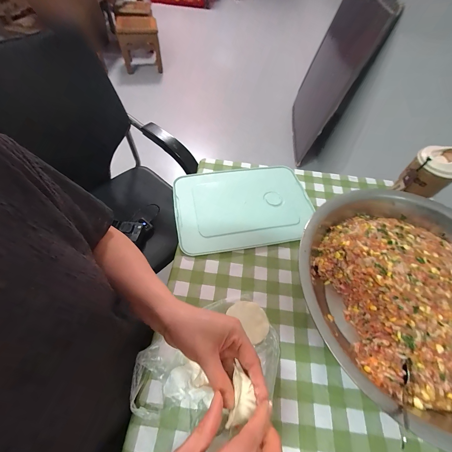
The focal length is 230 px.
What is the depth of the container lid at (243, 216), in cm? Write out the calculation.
Edges: (175, 222), (311, 202)
Physical span ≈ 30.9 cm
Span in the image = √((311 - 175)² + (222 - 202)²) = 137 px
Distance = focal length · physical span / span in the image = 230 · 30.9 / 137 = 51.9 cm
